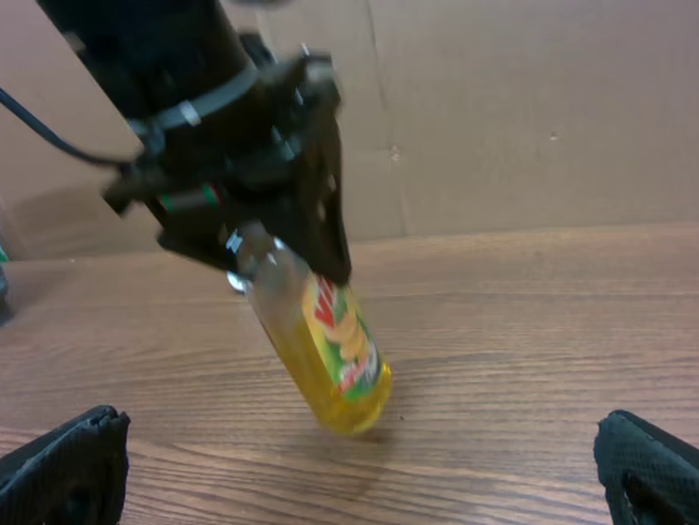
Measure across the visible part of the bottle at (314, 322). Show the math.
True size ≈ 5.1 cm
Edges: (272, 345), (355, 302)
Apparent size = √((355 - 272)² + (345 - 302)²) = 93 px
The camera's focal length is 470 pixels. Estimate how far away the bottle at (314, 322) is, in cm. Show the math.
Distance from the camera = focal length × true size / apparent size = 470 × 5.1 / 93 = 25.8 cm
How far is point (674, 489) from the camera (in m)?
0.072
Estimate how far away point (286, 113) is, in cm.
20.0
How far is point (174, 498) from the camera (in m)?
0.321
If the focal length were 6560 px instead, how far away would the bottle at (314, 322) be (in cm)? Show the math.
Distance from the camera = focal length × true size / apparent size = 6560 × 5.1 / 93 = 359.7 cm
